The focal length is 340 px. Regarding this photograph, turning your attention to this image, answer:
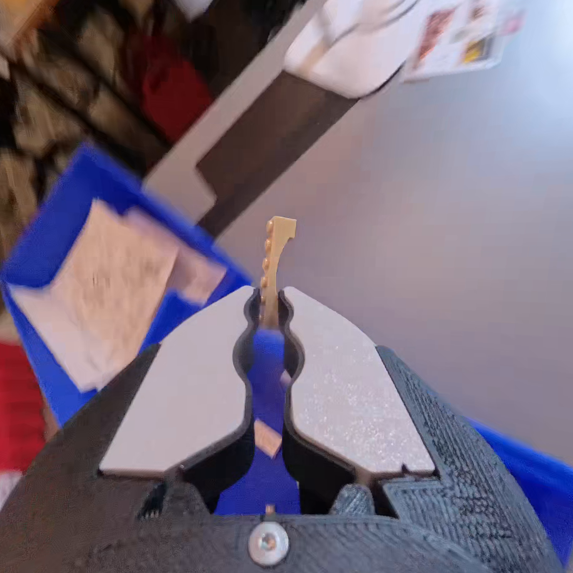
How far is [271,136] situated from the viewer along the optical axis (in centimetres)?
43.6

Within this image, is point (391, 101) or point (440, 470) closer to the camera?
point (440, 470)

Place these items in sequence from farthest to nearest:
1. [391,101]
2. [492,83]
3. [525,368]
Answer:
[391,101] → [492,83] → [525,368]

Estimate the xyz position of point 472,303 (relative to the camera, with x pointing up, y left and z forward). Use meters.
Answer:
(-0.016, -0.145, 0.272)

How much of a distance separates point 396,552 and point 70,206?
1.717 ft

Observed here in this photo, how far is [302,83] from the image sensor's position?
44.3 cm

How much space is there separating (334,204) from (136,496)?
0.337m

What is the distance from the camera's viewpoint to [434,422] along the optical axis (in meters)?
0.073

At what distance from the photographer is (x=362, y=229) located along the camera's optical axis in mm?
337

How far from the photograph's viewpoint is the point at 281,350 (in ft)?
1.076

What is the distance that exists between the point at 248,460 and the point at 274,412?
0.810 ft

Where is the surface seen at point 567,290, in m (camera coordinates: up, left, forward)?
(-0.005, -0.198, 0.249)

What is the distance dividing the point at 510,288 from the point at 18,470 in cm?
52.6

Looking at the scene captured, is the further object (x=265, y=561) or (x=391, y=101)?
(x=391, y=101)

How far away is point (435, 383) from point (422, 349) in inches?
1.10

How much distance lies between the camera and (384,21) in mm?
403

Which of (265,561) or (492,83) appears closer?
(265,561)

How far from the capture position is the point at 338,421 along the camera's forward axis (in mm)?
72

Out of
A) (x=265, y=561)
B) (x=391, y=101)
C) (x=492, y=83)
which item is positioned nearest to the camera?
(x=265, y=561)

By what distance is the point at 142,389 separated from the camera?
7.7 cm

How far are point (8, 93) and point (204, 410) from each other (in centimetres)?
227.4

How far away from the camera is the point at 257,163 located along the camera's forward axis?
0.432m

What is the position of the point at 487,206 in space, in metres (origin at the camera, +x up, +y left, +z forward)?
(0.064, -0.165, 0.293)
